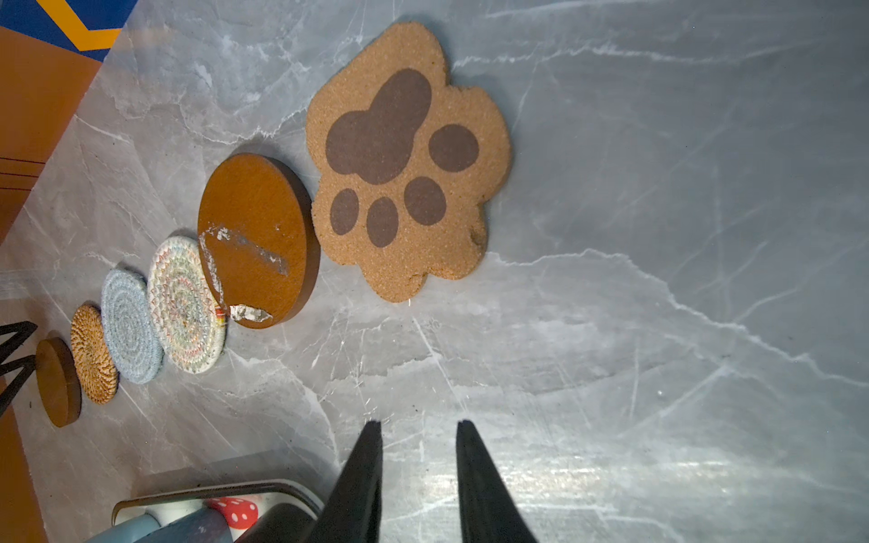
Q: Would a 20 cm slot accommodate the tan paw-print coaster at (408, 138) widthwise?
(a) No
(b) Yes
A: (b) Yes
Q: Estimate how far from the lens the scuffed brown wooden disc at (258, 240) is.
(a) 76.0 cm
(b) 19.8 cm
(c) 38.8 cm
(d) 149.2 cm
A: (b) 19.8 cm
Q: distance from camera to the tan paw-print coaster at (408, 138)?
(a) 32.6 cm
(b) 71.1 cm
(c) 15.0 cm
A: (c) 15.0 cm
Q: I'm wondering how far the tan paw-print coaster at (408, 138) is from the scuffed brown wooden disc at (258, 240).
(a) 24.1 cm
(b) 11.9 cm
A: (b) 11.9 cm
